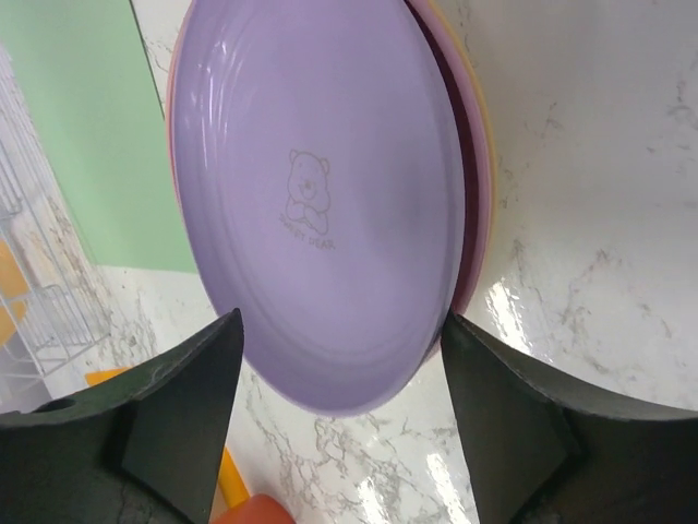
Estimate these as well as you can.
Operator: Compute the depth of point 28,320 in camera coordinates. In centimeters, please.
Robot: 68.4 cm.
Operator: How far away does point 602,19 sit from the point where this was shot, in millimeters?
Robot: 137 mm.
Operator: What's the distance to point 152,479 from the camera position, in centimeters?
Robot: 8.0 cm.
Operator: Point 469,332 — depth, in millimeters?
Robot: 120 mm.
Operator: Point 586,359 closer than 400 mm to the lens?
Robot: Yes.
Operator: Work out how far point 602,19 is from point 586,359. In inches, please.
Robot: 5.0 in.
